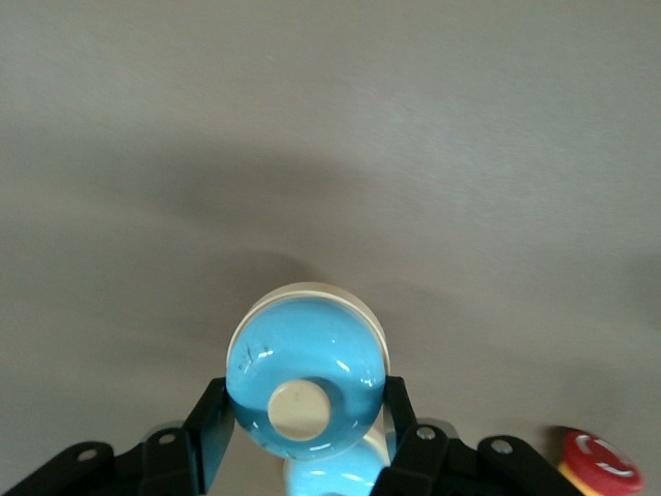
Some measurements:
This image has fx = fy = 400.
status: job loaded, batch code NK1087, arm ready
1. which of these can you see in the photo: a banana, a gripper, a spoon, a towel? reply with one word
gripper
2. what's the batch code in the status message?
the batch code is NK1087.
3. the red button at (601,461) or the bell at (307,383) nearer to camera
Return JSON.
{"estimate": "bell"}
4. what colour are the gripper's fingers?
black
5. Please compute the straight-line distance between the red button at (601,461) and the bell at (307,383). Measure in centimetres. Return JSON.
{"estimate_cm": 18.9}
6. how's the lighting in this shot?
rather dim, with soft shadows
